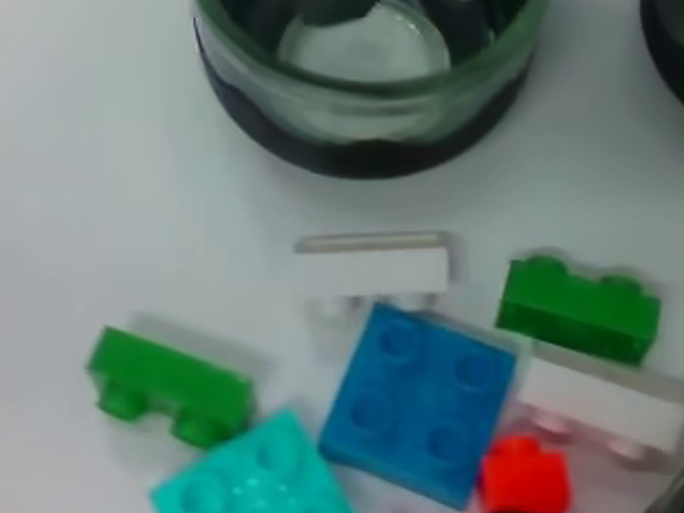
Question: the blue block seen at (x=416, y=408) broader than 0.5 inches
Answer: yes

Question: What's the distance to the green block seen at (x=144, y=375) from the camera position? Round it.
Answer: about 10 inches

